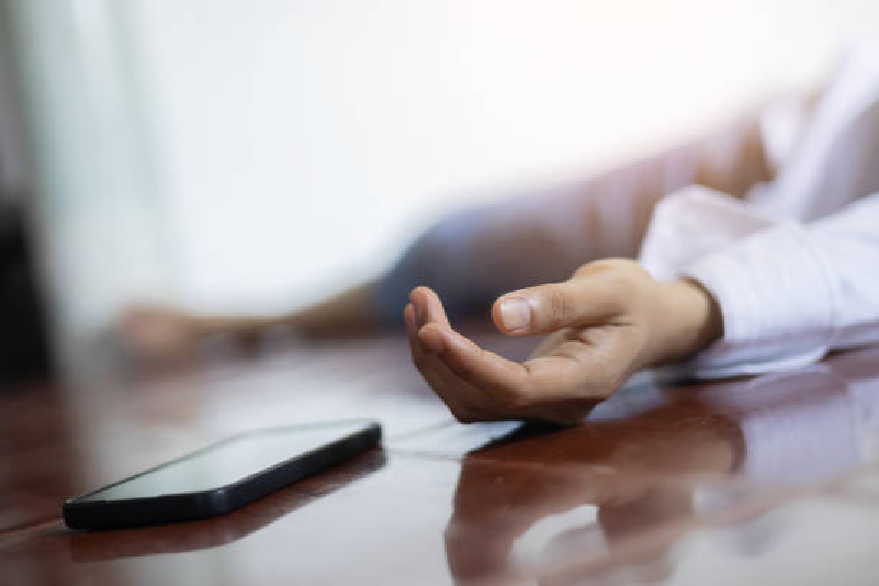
The maximum extent of the phone screen is roughly 133 mm.
The maximum extent of the black smartphone near (221, 474) is roughly 137 mm.
